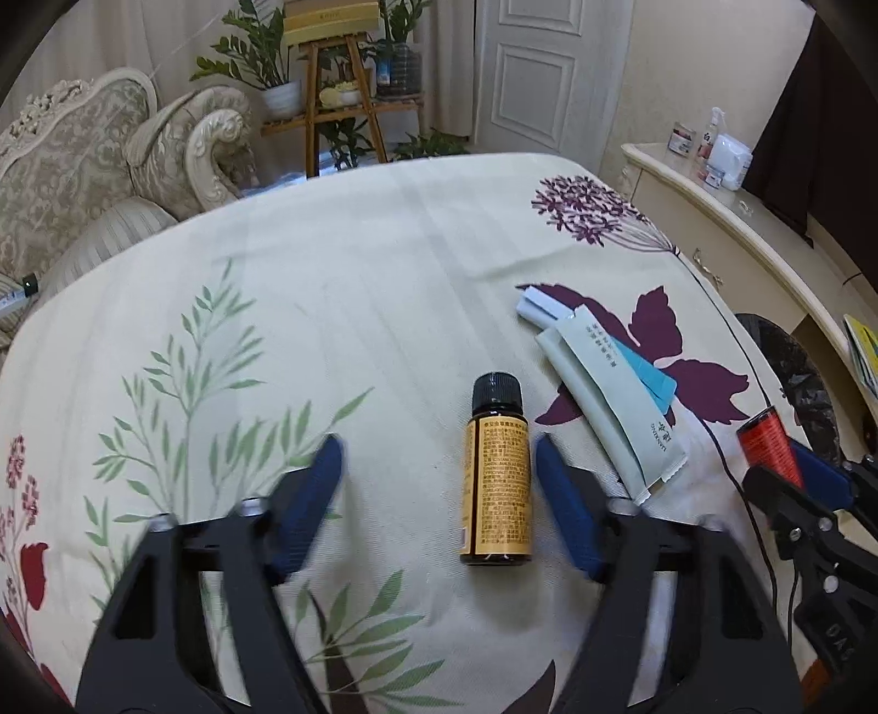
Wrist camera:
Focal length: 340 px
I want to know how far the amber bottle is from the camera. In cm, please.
10.4 cm.

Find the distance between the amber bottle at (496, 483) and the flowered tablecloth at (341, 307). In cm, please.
11.9 cm.

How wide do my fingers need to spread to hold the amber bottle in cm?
2.4 cm.

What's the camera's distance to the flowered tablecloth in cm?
17.2 cm.

